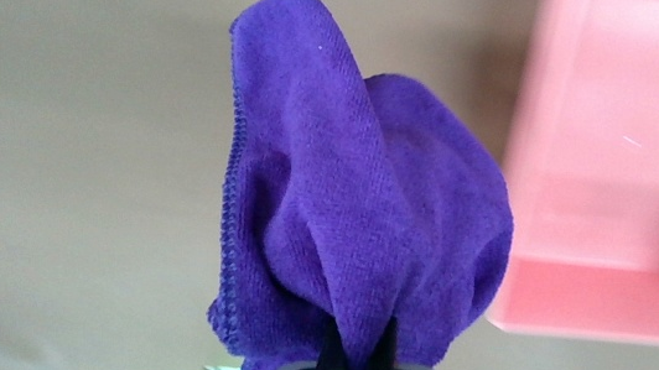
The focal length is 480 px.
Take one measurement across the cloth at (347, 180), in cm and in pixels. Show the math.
Actual span ≈ 10.6 cm
Edge pixels: (220, 338), (424, 87)
Span in the image = sqrt((424 - 220)^2 + (338 - 87)^2) = 323 px
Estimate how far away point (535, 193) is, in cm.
49.2
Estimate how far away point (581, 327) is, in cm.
45.9
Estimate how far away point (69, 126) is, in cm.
47.5
